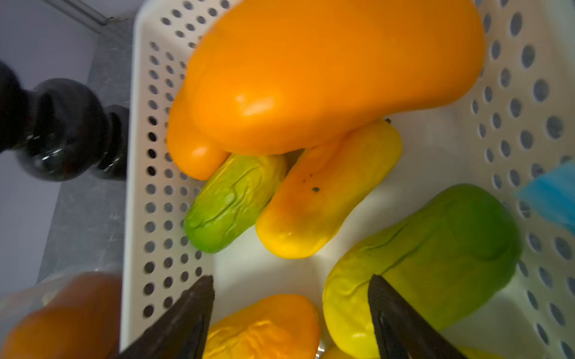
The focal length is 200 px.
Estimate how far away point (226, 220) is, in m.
0.156
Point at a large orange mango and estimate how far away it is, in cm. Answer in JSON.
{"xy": [300, 69], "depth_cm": 8.1}
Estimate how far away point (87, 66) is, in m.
0.406
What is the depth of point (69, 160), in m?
0.198
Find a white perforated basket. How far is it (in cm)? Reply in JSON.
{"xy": [490, 141], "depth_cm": 12.0}
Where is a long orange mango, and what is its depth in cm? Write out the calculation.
Pixel: (338, 170)
Edges: (298, 160), (353, 208)
Size in pixels = √((353 - 298)² + (208 - 160)²) = 73 px
Real size ≈ 4.7 cm
Depth = focal length · real size / size in pixels = 200 · 4.7 / 73 = 12.9 cm
